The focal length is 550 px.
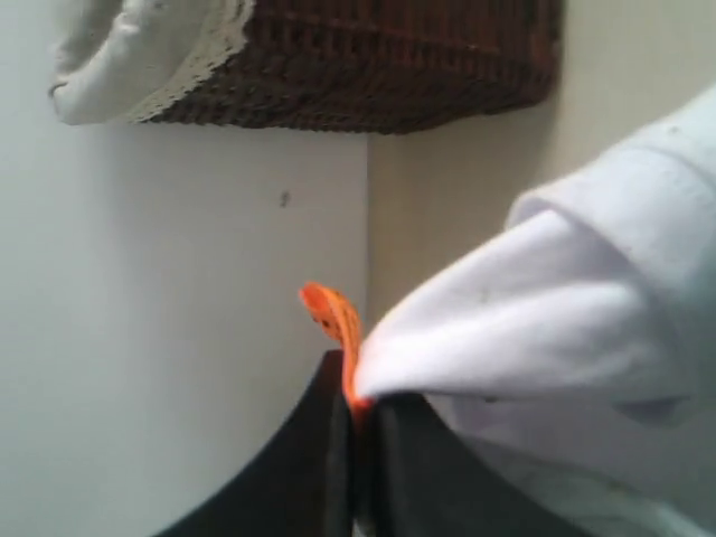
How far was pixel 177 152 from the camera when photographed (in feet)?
1.84

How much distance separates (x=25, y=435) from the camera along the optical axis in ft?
1.57

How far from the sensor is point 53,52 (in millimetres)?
447

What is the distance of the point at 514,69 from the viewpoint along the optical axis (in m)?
0.45

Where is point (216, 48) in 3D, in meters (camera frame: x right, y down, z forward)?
(-0.076, -0.107, 0.303)

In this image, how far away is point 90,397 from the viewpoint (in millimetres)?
512

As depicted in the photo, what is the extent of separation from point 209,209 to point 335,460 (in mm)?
535

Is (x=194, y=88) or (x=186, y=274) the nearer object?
(x=194, y=88)

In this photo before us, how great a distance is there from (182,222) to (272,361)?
0.20 metres

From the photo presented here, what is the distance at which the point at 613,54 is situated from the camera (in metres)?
0.45

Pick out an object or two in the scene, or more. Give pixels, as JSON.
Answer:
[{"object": "orange tag", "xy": [333, 319]}]

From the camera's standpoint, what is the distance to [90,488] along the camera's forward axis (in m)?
0.51

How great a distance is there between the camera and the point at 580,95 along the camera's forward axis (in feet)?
1.57

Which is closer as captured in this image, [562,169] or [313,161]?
[562,169]

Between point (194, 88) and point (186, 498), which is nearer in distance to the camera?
point (194, 88)

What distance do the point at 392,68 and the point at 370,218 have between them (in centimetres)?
34.5

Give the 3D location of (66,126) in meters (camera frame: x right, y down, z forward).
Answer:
(-0.259, -0.105, 0.498)
